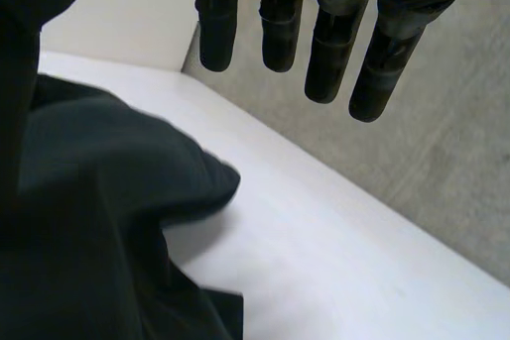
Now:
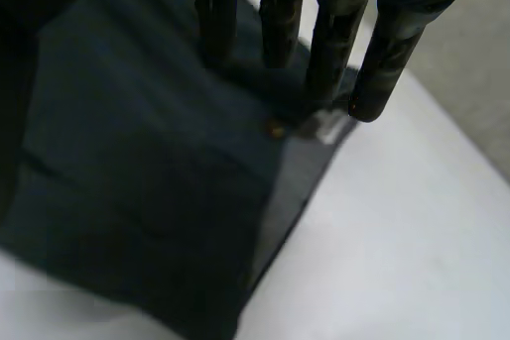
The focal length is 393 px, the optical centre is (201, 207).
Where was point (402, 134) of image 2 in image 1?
[347, 237]
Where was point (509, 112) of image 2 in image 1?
[421, 182]
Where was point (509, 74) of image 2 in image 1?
[408, 152]
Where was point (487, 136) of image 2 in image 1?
[411, 206]
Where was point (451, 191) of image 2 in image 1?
[412, 281]
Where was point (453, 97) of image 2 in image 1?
[370, 178]
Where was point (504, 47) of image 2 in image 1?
[395, 130]
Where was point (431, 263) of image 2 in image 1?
out of view
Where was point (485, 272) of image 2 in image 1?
out of view
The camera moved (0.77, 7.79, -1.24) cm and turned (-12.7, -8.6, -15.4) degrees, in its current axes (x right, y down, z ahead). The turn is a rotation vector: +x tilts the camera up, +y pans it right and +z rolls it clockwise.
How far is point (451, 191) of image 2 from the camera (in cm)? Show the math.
In image 1: (412, 281)
Lens distortion: small
With the camera's turn undone = (412, 281) rotated by (12.7, 8.6, 15.4) degrees = (467, 261)
Parallax in y = 261 − 191 = 70 px
Pixels from centre = 261 − 207 = 54 px
Depth = (focal length × move down − pixels from centre × move ahead) ÷ parallax = (393 × 7.79 − 54 × (-1.24)) ÷ 70 = (3061.47 − (-66.96)) ÷ 70 = 3128.43 ÷ 70 = 44.7 cm
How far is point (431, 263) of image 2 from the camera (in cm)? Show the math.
In image 1: out of view, so can't triangulate
Estimated depth ≈ 32.3 cm
